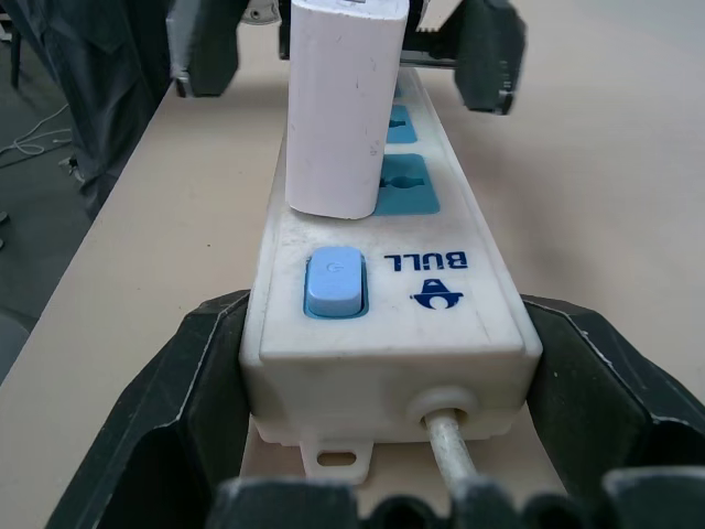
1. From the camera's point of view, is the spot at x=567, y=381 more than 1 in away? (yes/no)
yes
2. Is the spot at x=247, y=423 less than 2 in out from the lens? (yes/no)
no
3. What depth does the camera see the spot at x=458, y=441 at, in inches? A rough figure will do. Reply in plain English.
It's about 3 in away.
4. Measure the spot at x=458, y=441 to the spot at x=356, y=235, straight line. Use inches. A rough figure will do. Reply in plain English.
My estimate is 2 in.
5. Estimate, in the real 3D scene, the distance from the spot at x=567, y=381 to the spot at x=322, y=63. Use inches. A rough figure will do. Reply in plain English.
Roughly 3 in.
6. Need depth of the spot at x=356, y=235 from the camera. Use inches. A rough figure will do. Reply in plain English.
Close to 4 in.
